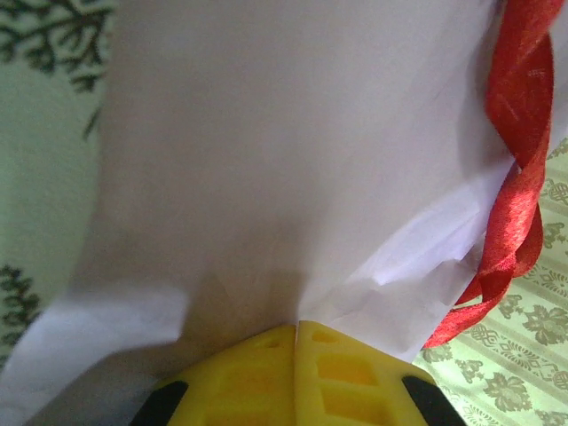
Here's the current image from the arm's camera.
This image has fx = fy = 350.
As seen in the photo, which lies farther from the camera: the paper at (266,160) or the point at (553,249)?

the point at (553,249)

Figure out the depth difference between the point at (314,189) and the closer point at (35,21)
[cm]

approx. 4.4 cm

I'm trying to tell which is farther from the camera, the point at (304,390) or the point at (281,296).

the point at (281,296)

Say the depth of the point at (390,131). [cm]

approx. 8.1 cm

I want to know how far the point at (230,249) is from the camera. [cm]

approx. 6.3 cm

what's the real distance the paper at (266,160) to the point at (281,296)
[cm]

approx. 4.0 cm

how far is it the point at (35,21) to the point at (230,249)
[cm]

approx. 4.3 cm

